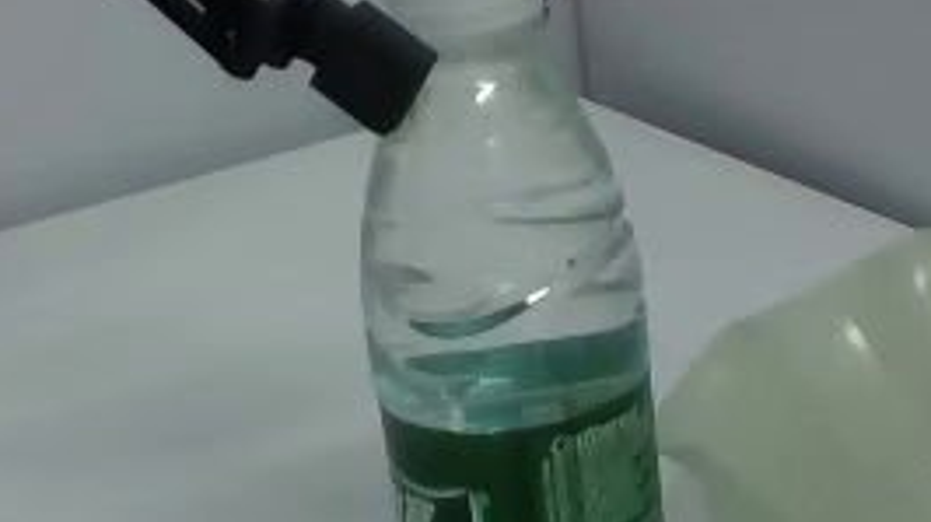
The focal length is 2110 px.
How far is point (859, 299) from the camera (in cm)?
54.8
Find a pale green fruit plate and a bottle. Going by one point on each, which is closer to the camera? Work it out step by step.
Pale green fruit plate: at (887, 436), depth ≈ 54.0 cm
Bottle: at (505, 303), depth ≈ 43.1 cm
Compare the depths: 43.1 < 54.0
Answer: bottle
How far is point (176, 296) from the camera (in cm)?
77.3
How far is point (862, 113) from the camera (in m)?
0.748
